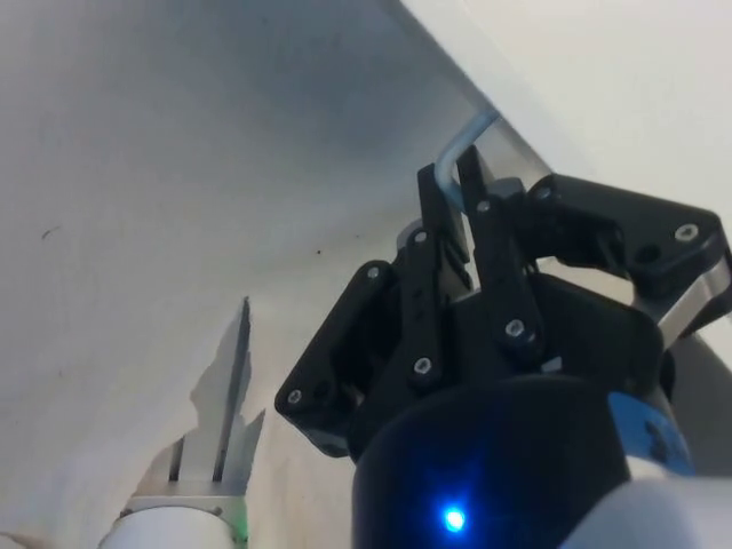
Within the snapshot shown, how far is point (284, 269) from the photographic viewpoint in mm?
570

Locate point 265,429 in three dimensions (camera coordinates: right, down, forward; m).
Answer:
(-0.092, 0.128, 0.627)

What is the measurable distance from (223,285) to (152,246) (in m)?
0.064

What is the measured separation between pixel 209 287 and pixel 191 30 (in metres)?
0.197

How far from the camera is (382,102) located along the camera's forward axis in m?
0.519

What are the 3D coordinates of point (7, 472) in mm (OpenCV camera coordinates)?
(-310, 160, 603)

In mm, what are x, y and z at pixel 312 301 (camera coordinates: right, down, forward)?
(-47, 12, 591)

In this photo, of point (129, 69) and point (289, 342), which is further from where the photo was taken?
point (289, 342)

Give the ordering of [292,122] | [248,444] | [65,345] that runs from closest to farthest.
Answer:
[292,122] → [65,345] → [248,444]

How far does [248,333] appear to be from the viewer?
0.592 metres

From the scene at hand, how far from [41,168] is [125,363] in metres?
0.173

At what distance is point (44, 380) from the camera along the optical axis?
570mm

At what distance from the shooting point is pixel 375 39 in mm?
495

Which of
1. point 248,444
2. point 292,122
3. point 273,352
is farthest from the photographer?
point 248,444

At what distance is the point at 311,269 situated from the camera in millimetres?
575

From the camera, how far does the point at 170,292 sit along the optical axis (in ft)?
1.827

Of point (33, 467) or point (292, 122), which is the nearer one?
point (292, 122)

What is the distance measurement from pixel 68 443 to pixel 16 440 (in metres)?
0.040

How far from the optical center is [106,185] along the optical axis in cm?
50.5

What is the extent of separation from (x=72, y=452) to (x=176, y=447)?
0.285ft

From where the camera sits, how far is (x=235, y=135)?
1.662ft

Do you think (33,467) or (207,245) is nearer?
(207,245)

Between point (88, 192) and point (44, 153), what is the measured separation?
38mm
